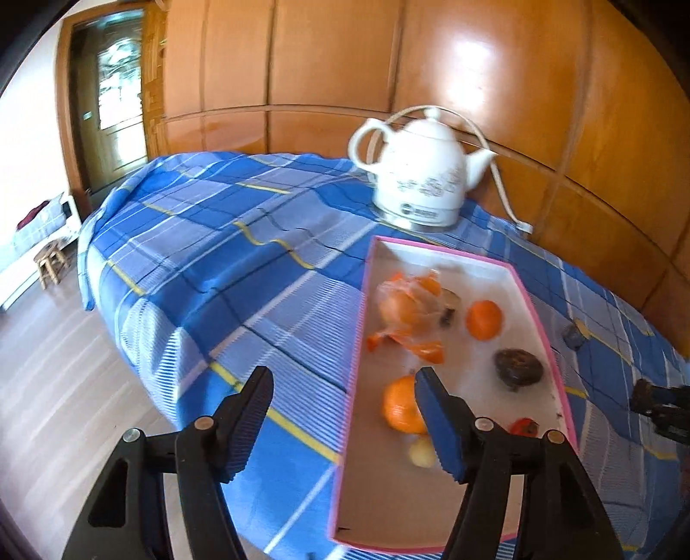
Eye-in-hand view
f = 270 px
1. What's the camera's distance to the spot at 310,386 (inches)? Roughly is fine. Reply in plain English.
Looking through the camera, the spot at 310,386 is about 8 in away.
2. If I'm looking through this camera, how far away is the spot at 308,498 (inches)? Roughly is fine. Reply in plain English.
The spot at 308,498 sits 5 in from the camera.
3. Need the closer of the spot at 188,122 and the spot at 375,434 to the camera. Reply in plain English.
Of the spot at 188,122 and the spot at 375,434, the shallower in depth is the spot at 375,434.
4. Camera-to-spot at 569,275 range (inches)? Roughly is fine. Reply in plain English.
The spot at 569,275 has a depth from the camera of 15 in.
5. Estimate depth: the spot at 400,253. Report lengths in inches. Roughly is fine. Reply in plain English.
The spot at 400,253 sits 12 in from the camera.
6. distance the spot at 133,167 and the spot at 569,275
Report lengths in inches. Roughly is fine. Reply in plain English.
distance from the spot at 133,167 to the spot at 569,275 is roughly 139 in
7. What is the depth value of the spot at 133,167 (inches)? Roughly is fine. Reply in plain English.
Measured from the camera, the spot at 133,167 is 78 in away.
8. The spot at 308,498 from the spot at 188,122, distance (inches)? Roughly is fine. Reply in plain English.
The estimated distance from the spot at 188,122 to the spot at 308,498 is 49 in.
